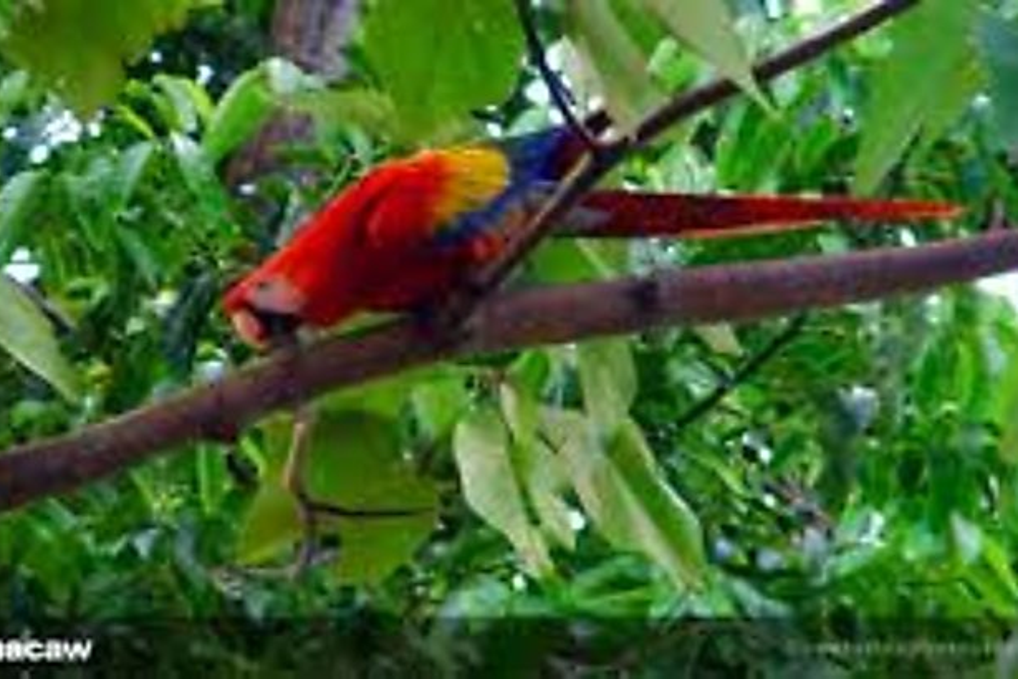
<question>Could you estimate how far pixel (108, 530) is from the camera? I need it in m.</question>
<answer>3.28 m</answer>
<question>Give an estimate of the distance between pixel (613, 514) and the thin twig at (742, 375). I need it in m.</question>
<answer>1.13 m</answer>
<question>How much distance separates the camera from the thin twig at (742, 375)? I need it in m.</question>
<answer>3.36 m</answer>
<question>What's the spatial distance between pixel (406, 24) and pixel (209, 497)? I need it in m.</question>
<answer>1.54 m</answer>
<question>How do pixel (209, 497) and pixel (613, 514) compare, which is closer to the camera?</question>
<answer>Pixel (613, 514)</answer>
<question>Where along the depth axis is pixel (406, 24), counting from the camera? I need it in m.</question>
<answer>1.69 m</answer>
